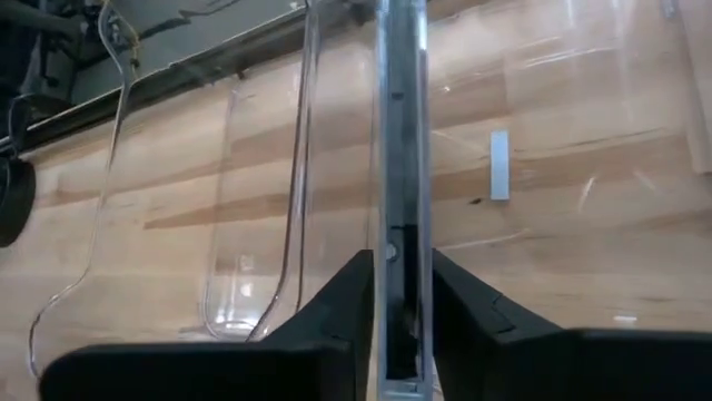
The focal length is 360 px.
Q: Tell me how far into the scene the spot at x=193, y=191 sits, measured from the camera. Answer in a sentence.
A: It's roughly 33.2 cm from the lens.
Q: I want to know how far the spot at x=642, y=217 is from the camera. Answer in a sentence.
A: The depth is 16.4 cm.
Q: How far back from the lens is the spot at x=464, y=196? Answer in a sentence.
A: Its depth is about 20.7 cm.
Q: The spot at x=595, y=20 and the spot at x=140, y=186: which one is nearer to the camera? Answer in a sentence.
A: That would be the spot at x=595, y=20.
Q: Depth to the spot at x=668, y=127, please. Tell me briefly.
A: 16.8 cm, roughly.
